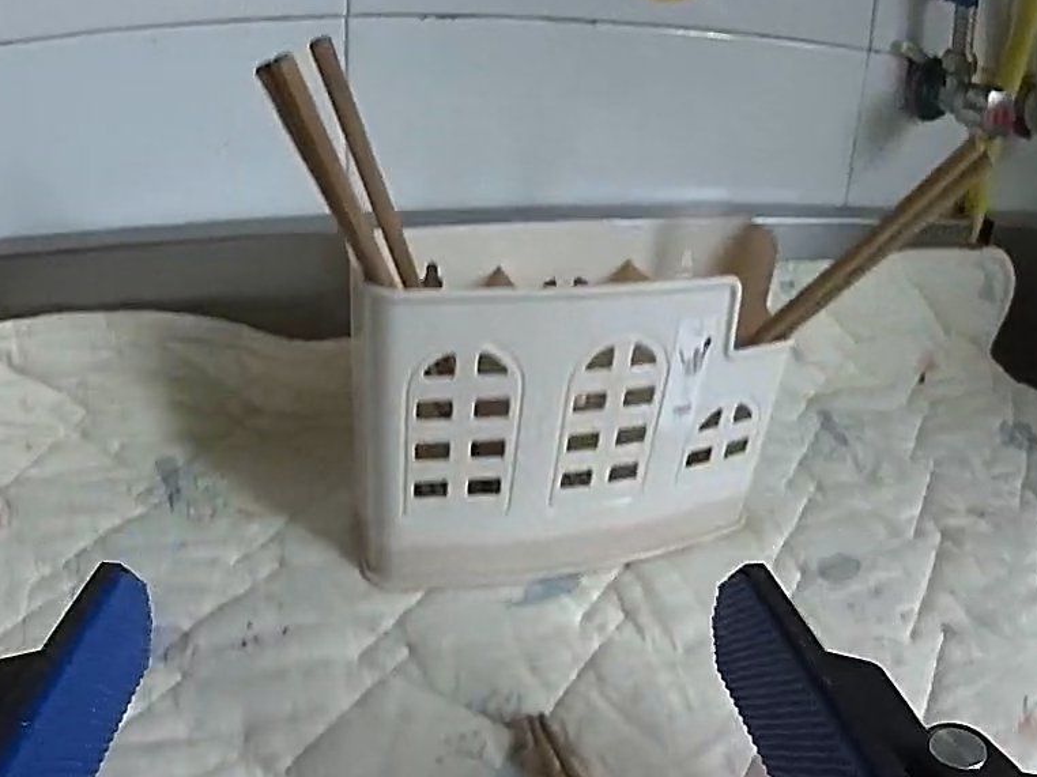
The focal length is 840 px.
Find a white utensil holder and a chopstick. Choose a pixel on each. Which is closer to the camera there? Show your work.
White utensil holder: pixel (534, 432), depth ≈ 33.2 cm
Chopstick: pixel (338, 87), depth ≈ 24.5 cm
Comparison: 24.5 < 33.2
Answer: chopstick
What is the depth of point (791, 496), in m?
0.420
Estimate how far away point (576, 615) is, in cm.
34.6
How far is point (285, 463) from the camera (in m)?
0.434
